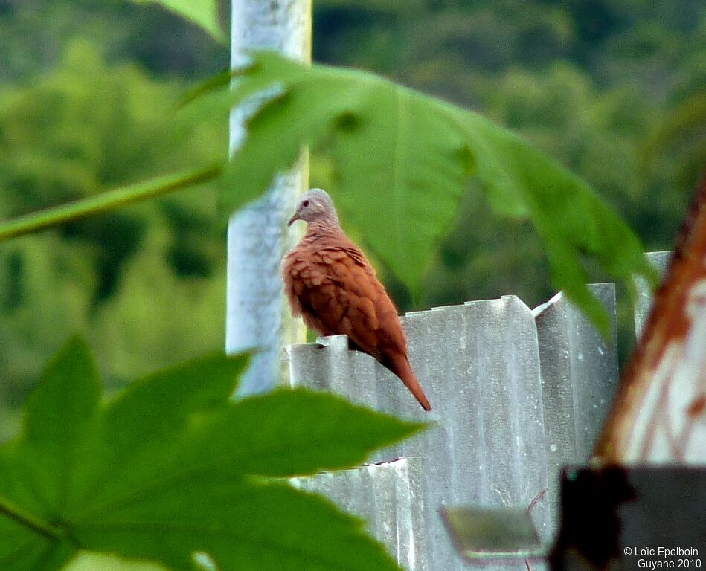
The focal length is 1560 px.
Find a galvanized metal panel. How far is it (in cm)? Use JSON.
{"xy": [575, 379], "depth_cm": 109.6}
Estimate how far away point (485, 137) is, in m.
0.591
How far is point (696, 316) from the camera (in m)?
0.535
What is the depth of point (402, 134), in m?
0.586
